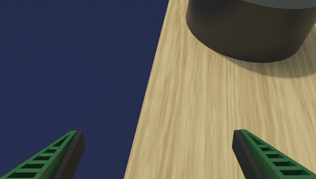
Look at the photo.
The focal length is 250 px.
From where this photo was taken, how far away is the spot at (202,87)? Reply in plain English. The distance between the camera and the spot at (202,87) comes out to 0.2 meters.
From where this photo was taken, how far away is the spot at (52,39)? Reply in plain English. The distance between the camera and the spot at (52,39) comes out to 1.3 meters.
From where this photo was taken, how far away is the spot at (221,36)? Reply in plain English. The distance between the camera and the spot at (221,36) comes out to 0.2 meters.
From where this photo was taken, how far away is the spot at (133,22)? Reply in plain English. The distance between the camera and the spot at (133,22) comes out to 1.5 meters.
